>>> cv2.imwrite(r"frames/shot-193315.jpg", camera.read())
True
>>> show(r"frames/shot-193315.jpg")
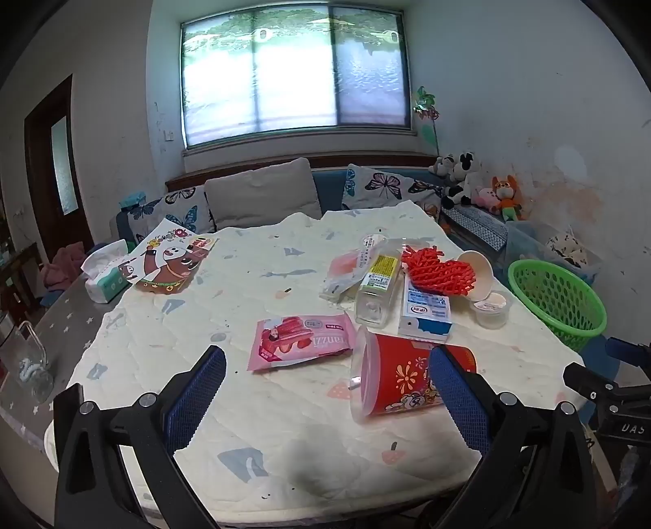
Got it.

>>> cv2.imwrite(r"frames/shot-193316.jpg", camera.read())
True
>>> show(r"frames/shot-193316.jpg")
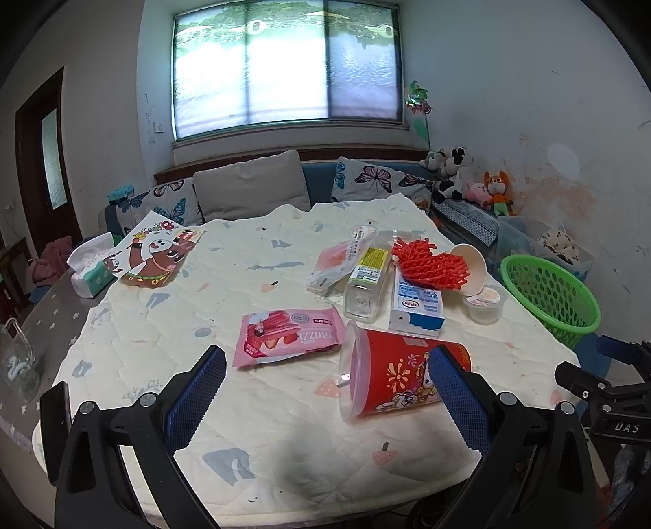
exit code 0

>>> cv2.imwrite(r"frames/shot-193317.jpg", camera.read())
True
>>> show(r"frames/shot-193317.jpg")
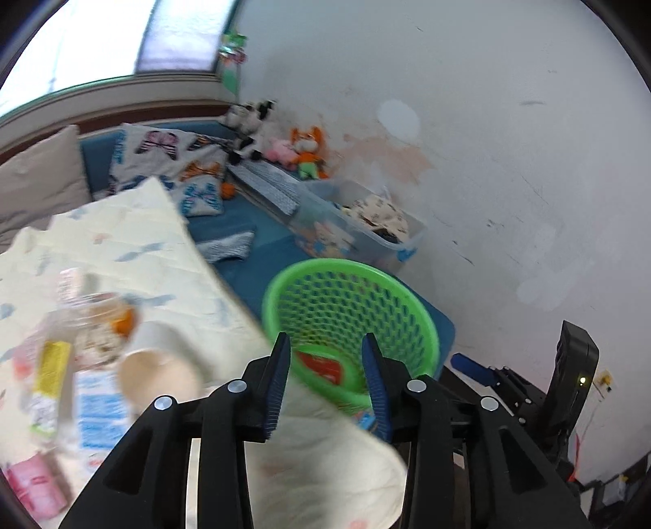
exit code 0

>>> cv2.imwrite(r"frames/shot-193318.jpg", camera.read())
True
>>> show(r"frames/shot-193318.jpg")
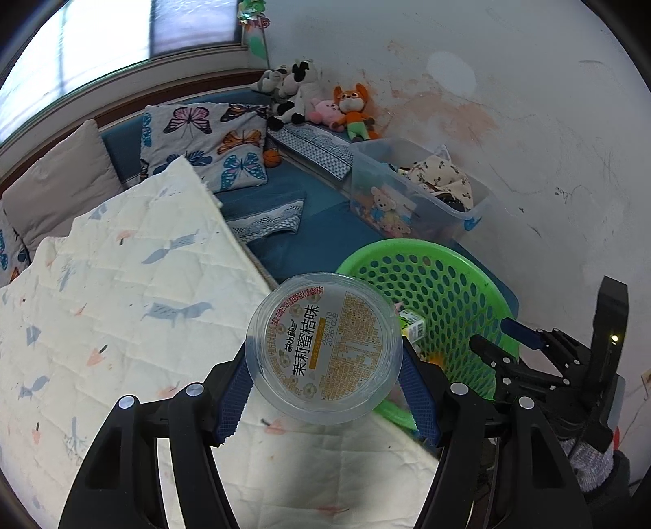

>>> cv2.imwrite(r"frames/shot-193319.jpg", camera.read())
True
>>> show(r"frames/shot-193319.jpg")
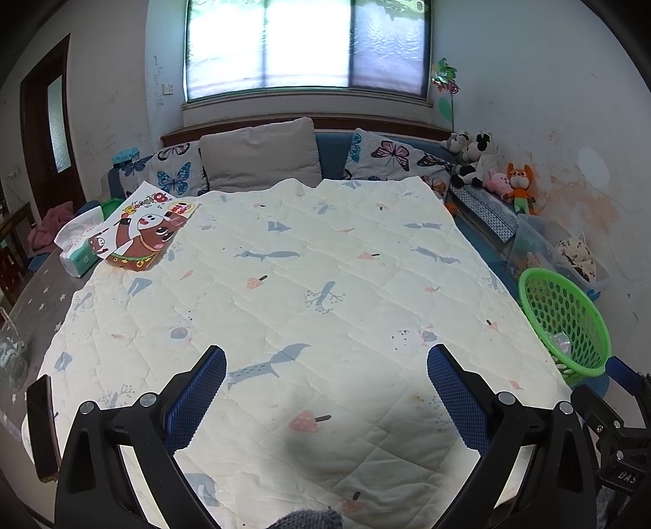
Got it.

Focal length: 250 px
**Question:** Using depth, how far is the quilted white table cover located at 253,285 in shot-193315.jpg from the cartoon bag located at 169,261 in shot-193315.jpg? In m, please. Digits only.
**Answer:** 0.249

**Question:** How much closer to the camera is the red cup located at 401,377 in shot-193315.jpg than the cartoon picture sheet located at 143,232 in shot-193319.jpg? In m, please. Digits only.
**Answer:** 0.238

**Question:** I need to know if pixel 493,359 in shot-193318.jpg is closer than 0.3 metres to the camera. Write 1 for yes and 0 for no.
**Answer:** 1

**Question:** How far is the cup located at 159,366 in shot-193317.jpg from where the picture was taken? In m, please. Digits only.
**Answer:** 0.150

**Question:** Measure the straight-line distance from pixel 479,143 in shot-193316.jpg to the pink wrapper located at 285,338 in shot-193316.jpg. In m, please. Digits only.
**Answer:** 1.576

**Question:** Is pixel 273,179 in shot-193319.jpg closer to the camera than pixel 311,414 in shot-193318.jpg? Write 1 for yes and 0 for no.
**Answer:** 0

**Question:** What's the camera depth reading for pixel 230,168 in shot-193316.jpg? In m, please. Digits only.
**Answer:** 1.188

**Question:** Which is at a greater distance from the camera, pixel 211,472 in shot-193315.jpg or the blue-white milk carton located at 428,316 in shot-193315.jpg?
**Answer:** blue-white milk carton located at 428,316 in shot-193315.jpg

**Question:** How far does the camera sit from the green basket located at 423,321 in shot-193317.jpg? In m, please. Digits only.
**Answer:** 0.399

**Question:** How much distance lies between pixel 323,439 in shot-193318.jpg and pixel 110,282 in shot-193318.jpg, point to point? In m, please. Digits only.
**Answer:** 0.330

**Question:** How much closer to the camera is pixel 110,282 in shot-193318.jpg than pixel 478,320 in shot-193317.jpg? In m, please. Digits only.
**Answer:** 0.604

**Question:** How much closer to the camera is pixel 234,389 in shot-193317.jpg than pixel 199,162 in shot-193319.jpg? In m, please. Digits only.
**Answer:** 1.021

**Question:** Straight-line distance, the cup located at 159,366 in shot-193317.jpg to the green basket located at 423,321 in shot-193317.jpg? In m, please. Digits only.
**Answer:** 0.384

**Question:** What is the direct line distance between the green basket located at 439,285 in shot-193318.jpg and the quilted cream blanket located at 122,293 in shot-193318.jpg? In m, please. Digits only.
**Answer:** 0.475

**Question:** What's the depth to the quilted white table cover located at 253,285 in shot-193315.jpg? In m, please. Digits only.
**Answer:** 0.442

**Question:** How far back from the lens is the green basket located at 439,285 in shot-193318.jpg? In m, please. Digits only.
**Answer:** 0.387

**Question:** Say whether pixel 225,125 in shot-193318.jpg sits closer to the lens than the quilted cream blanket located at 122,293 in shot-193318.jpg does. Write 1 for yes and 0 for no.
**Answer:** 0

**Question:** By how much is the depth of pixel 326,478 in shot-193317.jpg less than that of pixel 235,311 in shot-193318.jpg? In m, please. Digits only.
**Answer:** 0.071

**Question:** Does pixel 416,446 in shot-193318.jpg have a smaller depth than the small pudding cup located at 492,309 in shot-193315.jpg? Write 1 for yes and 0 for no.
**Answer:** 1

